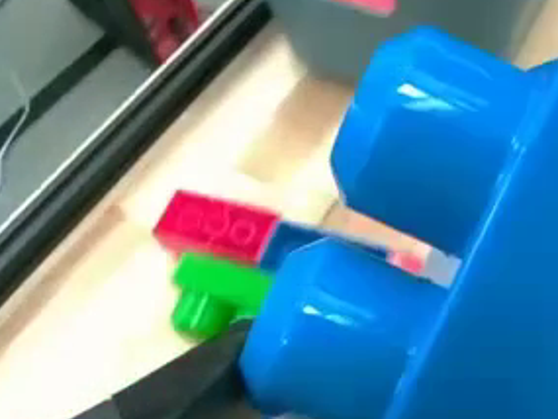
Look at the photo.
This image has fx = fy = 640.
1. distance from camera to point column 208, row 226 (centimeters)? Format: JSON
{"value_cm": 36}
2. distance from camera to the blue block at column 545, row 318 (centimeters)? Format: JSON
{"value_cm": 7}
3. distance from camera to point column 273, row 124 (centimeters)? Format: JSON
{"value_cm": 42}
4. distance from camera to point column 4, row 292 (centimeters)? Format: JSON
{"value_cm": 38}
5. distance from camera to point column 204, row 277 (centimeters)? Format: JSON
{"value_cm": 33}
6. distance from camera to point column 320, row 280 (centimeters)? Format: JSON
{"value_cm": 8}
